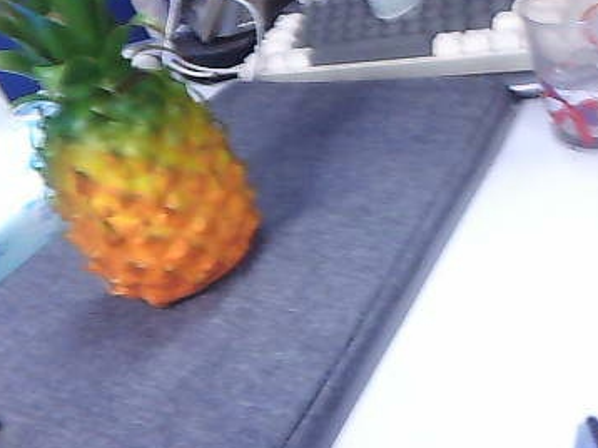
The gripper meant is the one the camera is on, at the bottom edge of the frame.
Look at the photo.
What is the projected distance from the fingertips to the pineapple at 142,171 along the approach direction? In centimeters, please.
That'd be 25.8 cm.
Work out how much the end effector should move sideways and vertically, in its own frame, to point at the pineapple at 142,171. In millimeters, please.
Move the gripper 111 mm left and 138 mm down.
